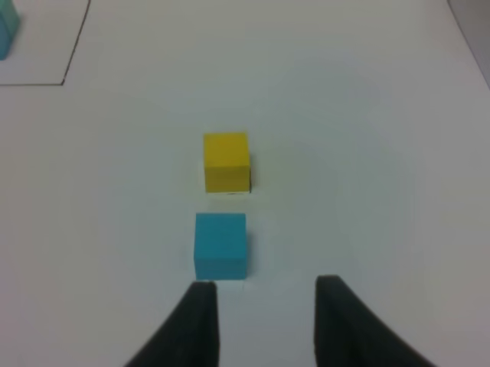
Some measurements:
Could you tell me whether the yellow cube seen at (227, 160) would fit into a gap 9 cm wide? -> Yep.
